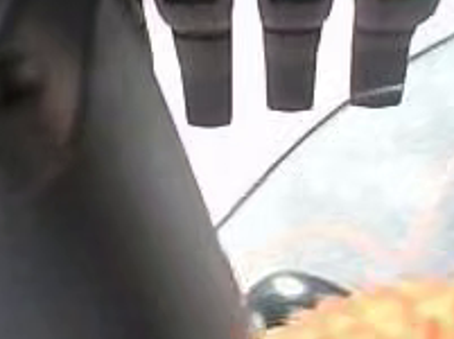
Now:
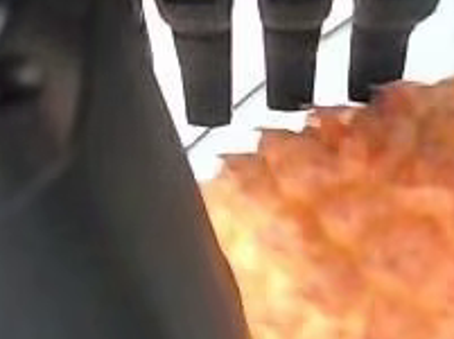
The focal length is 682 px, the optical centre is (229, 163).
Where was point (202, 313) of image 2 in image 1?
on the gripper
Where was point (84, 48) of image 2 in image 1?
on the gripper
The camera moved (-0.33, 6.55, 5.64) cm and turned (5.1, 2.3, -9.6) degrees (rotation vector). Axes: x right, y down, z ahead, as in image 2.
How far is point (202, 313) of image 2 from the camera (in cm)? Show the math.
In image 1: it moves with the camera, so can't triangulate
Depth ≈ 6.8 cm
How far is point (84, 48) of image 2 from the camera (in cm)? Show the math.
In image 1: it moves with the camera, so can't triangulate
Depth ≈ 5.5 cm
